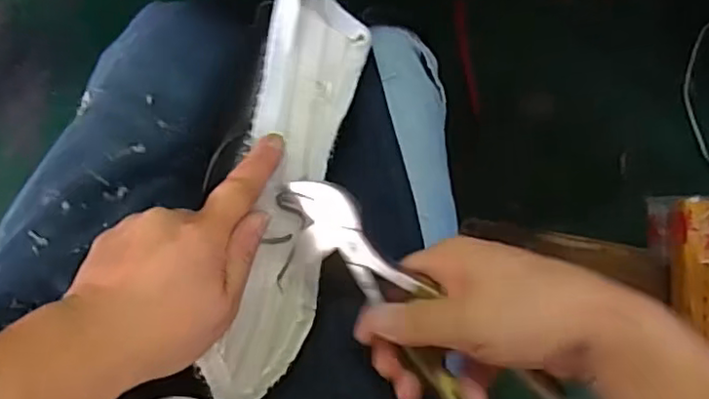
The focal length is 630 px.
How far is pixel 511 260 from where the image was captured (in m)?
0.333

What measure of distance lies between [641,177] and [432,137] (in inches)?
25.48

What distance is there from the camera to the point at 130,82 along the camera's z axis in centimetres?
42.4

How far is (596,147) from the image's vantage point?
101.4 centimetres

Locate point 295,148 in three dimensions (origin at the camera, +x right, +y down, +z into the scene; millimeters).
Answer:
(-38, -32, 393)

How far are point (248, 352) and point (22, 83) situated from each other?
0.694 meters

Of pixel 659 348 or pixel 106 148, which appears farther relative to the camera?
pixel 106 148

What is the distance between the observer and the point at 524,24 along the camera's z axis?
1.001 m

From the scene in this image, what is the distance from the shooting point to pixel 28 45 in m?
0.871

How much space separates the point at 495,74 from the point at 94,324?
2.787ft

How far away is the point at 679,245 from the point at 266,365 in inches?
14.39

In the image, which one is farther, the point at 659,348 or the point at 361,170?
the point at 361,170

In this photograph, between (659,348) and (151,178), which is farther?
(151,178)

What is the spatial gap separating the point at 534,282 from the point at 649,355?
0.189ft

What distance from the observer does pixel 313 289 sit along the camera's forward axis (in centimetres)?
39.8

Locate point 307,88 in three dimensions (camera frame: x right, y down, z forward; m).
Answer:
(-0.030, -0.071, 0.399)

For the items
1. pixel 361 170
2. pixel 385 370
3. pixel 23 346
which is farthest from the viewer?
pixel 361 170

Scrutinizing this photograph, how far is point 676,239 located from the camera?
0.556 m

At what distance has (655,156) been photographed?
0.999 m

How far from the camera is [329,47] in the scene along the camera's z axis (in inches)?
15.98

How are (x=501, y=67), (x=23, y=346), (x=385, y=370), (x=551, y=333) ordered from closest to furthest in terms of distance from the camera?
(x=23, y=346)
(x=551, y=333)
(x=385, y=370)
(x=501, y=67)

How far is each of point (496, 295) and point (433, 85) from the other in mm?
219

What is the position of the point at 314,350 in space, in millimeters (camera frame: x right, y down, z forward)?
(-26, 96, 400)
